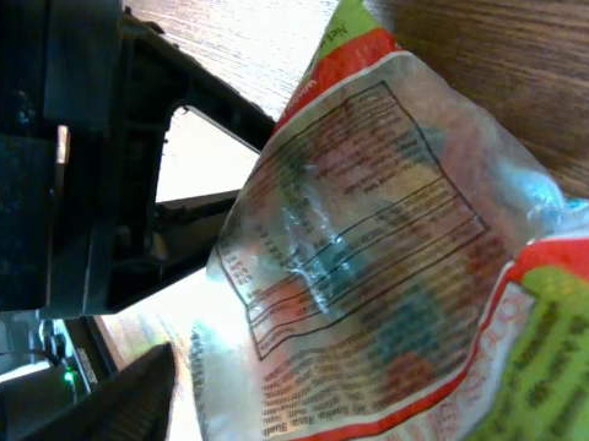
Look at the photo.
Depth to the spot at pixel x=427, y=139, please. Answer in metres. ~0.091 m.
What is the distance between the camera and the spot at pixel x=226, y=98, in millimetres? ~95 mm.
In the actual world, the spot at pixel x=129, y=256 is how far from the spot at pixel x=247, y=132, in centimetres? ~4.3 cm.
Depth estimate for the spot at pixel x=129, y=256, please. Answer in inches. ~3.7 in.
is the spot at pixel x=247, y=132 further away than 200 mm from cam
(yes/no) No.
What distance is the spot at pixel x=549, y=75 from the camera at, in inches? ~3.4 in.
